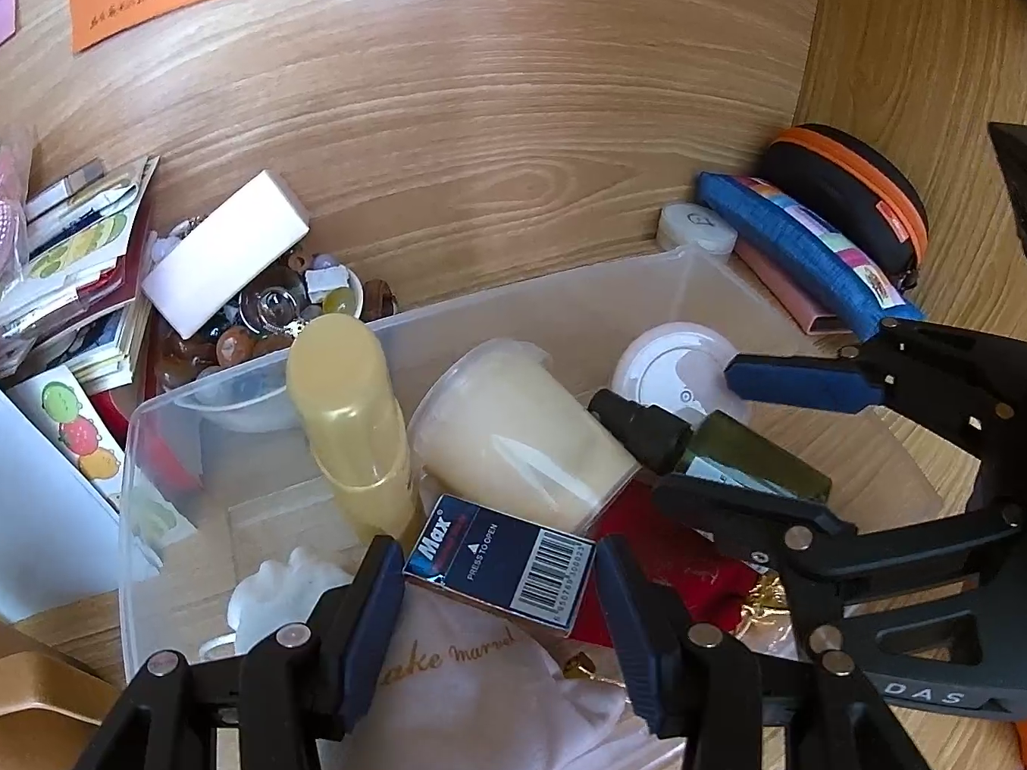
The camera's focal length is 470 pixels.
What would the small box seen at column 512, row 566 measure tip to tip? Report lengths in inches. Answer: About 1.8 in
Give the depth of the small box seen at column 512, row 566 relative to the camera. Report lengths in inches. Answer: About 4.7 in
